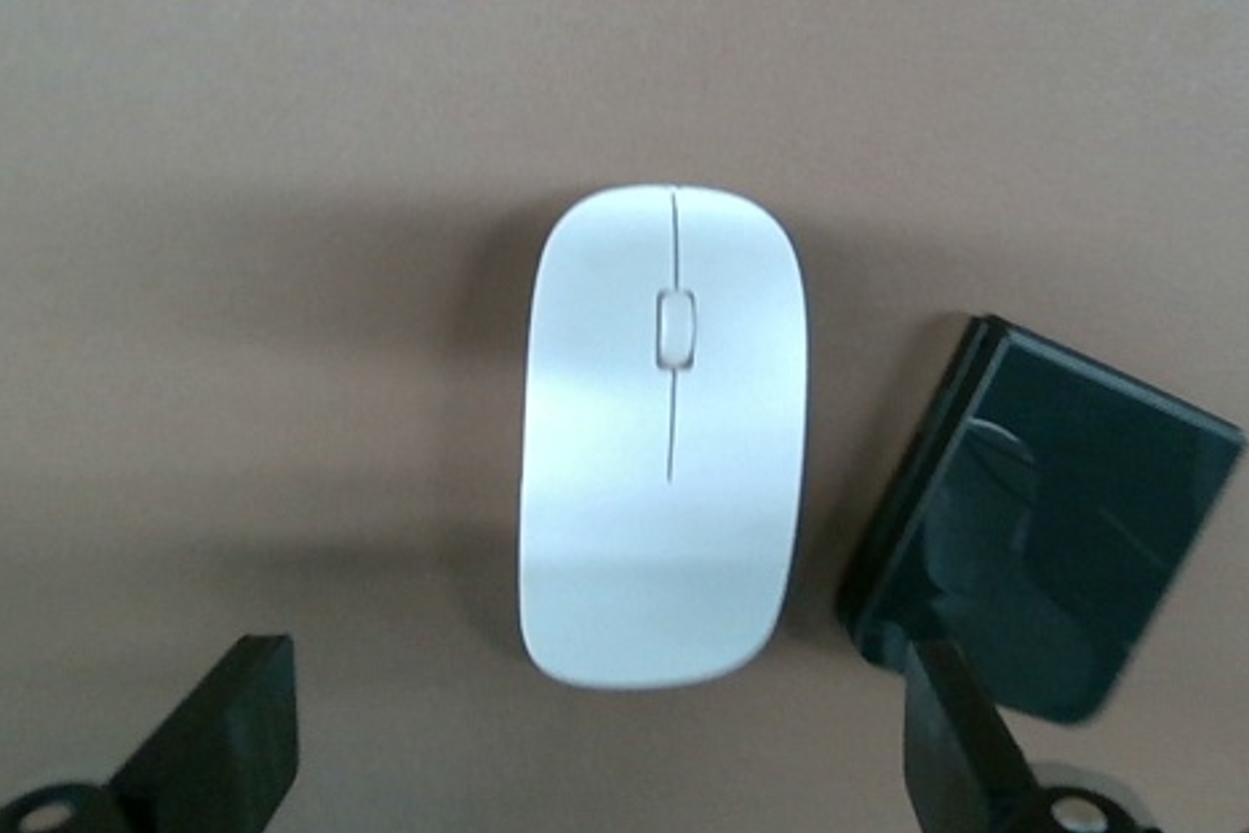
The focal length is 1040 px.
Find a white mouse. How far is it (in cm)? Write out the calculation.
Pixel: (665, 436)
Opposite edges: (525, 430), (804, 447)
Apparent size = sqrt((804 - 525)^2 + (447 - 430)^2) = 280 px
Real size: about 5.9 cm
Depth = focal length * real size / apparent size = 1040 * 5.9 / 280 = 21.9 cm
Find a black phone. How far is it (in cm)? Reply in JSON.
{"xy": [1039, 516], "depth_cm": 24.2}
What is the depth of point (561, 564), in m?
0.217
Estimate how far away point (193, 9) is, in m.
0.198
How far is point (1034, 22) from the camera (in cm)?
22.8
